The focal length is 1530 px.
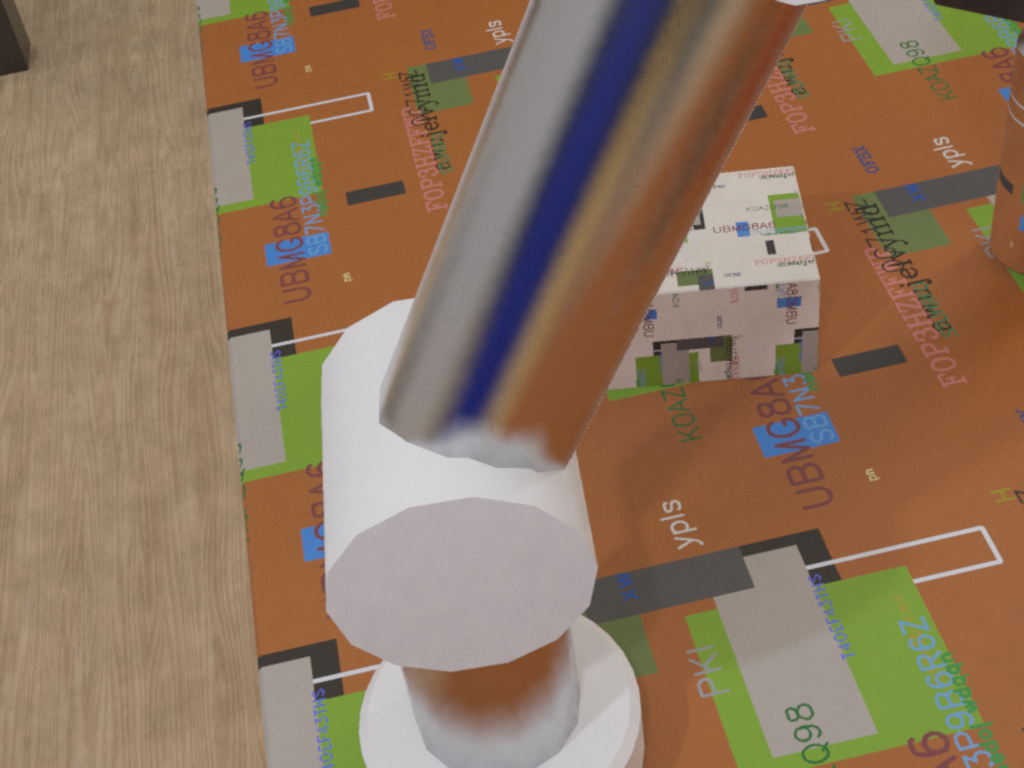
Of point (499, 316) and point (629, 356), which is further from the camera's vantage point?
point (629, 356)

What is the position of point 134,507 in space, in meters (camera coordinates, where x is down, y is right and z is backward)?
(0.166, -0.509, -2.061)

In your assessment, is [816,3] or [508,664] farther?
[816,3]

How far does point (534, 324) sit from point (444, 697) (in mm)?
186

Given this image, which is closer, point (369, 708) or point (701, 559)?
point (369, 708)

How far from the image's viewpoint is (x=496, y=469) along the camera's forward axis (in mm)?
472

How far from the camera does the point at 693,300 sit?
0.747 m

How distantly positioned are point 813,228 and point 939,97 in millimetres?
147

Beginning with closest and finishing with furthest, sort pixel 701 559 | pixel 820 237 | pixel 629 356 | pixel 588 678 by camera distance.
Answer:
pixel 588 678 → pixel 701 559 → pixel 629 356 → pixel 820 237

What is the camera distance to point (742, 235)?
0.767 m

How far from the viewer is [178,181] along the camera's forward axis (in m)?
2.587

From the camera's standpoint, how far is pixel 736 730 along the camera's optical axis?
0.640 meters

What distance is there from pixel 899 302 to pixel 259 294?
35.6cm

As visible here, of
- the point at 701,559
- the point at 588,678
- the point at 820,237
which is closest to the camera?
the point at 588,678

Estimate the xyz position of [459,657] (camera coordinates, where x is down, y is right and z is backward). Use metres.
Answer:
(0.092, -0.018, -0.515)

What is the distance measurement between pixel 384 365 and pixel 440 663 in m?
0.102

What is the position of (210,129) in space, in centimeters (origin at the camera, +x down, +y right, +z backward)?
(-16.7, -19.8, -100.3)

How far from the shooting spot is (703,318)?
755 millimetres

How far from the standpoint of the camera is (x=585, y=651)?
0.634 meters

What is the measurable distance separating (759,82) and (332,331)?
0.482 metres

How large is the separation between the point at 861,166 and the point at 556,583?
0.487 m

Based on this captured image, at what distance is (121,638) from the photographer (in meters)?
1.905

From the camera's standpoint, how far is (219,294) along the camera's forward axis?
2.361m
